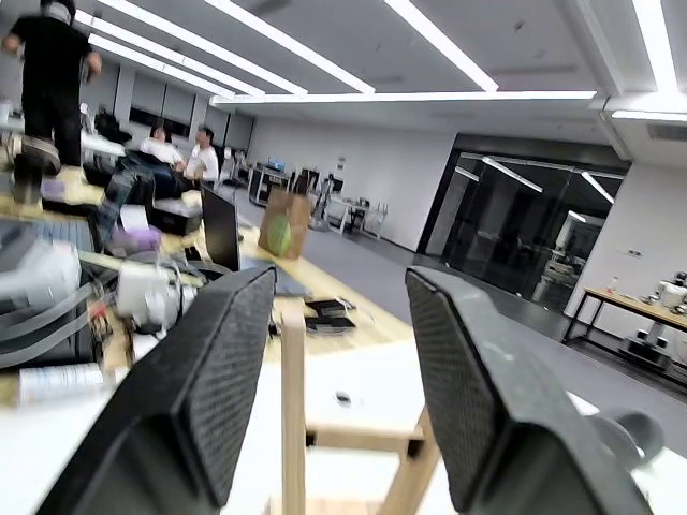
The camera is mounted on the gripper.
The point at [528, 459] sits 50 mm from the camera.
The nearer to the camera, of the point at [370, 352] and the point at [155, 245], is the point at [370, 352].
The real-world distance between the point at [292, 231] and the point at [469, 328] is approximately 1334 mm.
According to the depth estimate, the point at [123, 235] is 925 mm from the camera.
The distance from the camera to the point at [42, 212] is 1043 mm.
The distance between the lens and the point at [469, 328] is 62 mm.
